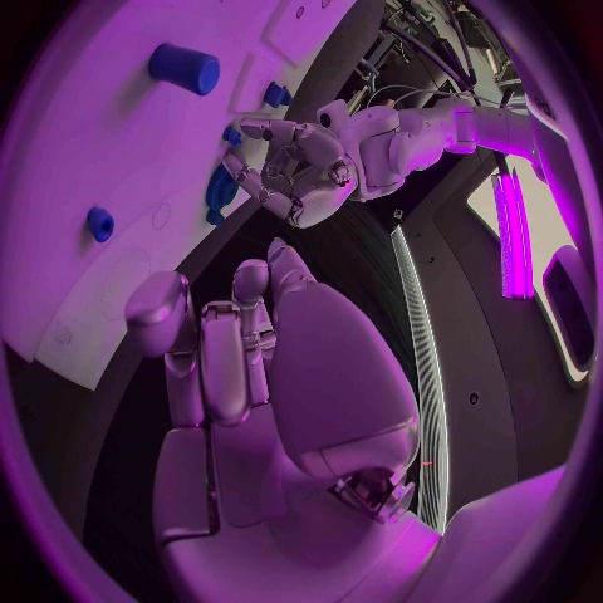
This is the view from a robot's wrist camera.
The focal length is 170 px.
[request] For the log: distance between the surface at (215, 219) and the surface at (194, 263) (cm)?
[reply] The surface at (215, 219) and the surface at (194, 263) are 8.1 centimetres apart.
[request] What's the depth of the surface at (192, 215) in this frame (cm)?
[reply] The camera sees the surface at (192, 215) at a depth of 17.4 centimetres.
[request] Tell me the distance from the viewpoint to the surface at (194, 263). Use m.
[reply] The surface at (194, 263) lies at roughly 0.251 metres from the camera.
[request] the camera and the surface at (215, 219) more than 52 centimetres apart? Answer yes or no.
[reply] No.
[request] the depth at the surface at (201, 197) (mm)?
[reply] The surface at (201, 197) appears at a camera distance of 172 millimetres.
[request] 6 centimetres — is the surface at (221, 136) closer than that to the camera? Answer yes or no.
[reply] No.
